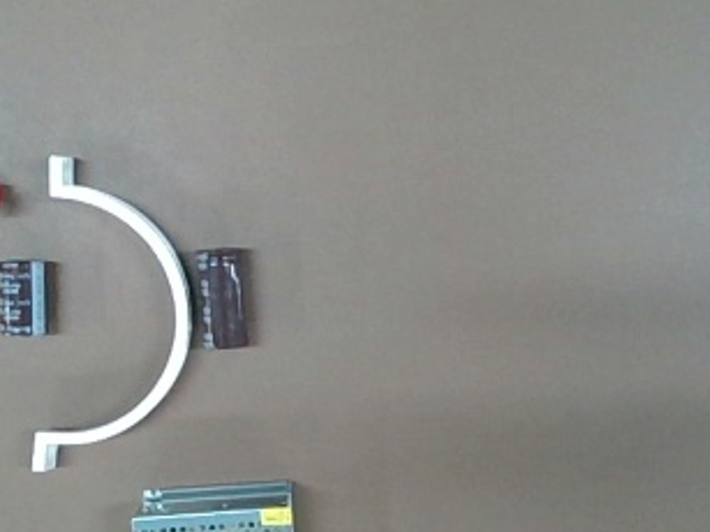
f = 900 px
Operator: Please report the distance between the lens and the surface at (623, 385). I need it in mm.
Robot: Somewhere near 580 millimetres.
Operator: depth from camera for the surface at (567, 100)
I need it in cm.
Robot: Approximately 57.2 centimetres.
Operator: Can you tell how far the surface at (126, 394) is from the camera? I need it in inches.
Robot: Approximately 22.4 inches.
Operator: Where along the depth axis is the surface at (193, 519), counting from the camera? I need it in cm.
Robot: 53.5 centimetres.
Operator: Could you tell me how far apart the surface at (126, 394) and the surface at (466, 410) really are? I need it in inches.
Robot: About 8.6 inches.
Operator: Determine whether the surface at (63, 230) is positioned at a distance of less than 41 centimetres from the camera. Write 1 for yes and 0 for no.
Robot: 0
